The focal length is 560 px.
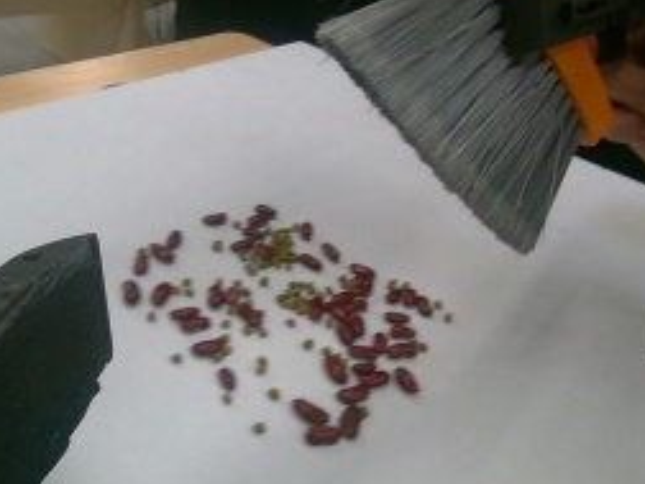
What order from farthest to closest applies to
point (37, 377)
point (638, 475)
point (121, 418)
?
point (638, 475) → point (121, 418) → point (37, 377)

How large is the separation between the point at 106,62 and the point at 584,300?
490 mm

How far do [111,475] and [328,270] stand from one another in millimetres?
168

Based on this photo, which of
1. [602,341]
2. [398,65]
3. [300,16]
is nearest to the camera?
[398,65]

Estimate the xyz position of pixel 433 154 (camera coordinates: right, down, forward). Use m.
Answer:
(0.040, -0.031, 0.201)

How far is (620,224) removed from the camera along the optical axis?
462mm

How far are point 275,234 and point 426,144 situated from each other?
17.0 cm

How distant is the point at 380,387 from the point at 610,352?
151mm

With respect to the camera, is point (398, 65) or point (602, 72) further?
point (602, 72)

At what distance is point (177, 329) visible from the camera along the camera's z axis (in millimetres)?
276

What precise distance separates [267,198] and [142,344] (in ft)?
0.504

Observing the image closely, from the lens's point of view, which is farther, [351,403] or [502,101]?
[351,403]

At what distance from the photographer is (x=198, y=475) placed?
21.8 cm

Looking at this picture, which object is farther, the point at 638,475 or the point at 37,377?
the point at 638,475

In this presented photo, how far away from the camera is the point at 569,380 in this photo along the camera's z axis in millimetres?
300

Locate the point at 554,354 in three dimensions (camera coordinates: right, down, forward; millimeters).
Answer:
(131, 64, 314)

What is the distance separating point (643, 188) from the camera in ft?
1.738

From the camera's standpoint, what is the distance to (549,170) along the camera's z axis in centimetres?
23.6

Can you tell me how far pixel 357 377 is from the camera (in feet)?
0.896

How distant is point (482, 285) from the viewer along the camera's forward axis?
355mm

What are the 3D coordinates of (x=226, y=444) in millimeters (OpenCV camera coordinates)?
(-40, 84, 231)

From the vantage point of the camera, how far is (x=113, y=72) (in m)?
0.538

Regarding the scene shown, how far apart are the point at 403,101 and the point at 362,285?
6.09 inches
